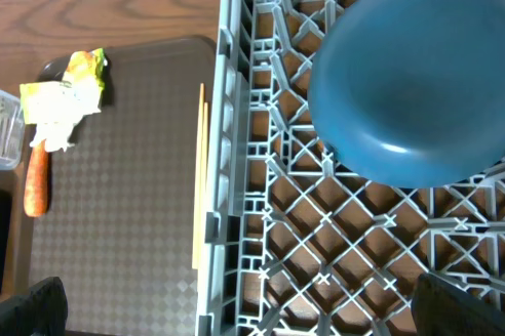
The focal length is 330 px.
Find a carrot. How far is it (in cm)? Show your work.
Position in the image: (35, 184)
Opposite edges: (35, 216), (38, 145)
Apparent size = sqrt((38 - 35)^2 + (216 - 145)^2) = 71 px
True size ≈ 10.5 cm
Distance = focal length * true size / apparent size = 330 * 10.5 / 71 = 48.8 cm
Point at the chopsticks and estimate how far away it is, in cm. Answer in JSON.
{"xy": [199, 175], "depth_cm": 42.7}
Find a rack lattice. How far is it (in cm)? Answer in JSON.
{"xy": [329, 255], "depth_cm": 37.0}
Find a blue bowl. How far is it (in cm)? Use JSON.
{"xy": [431, 87], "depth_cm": 26.6}
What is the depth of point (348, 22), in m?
0.30
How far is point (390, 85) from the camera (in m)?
0.28
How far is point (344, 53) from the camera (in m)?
0.29
